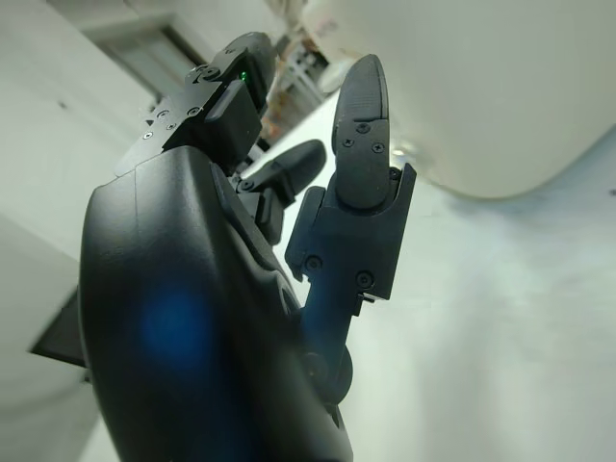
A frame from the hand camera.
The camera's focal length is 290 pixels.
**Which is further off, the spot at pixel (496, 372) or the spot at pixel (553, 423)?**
the spot at pixel (496, 372)

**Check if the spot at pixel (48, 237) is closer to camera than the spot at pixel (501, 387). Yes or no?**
no

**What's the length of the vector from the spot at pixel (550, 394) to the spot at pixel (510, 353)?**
approximately 0.023 m

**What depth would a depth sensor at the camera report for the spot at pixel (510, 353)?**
approximately 0.145 m

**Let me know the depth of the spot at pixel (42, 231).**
approximately 1.539 m

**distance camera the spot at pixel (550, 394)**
approximately 0.125 m

